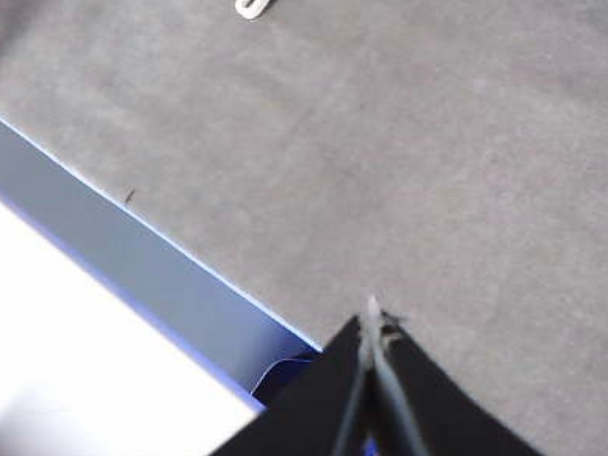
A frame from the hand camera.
Would you say pixel (173,237) is behind pixel (412,447), depth-wise, from the camera's view? Answer: Yes.
i need the depth for pixel (405,281)
(in metres) Answer: Approximately 0.353 m.
Tell me how far into the scene pixel (390,195) sits, measured from the camera. (in metres) Answer: Approximately 0.368 m.
how much farther is pixel (138,173) compared to pixel (420,79)
(in metres) Answer: Approximately 0.059 m.
From the camera, how far is pixel (395,235)? (in metres) Answer: Approximately 0.361 m.
So how far is pixel (390,195) from pixel (395,235)? (in metres) Answer: Approximately 0.023 m.
Straight-line distance, pixel (173,237) to pixel (405,281)? (in metres) Answer: Approximately 0.142 m.
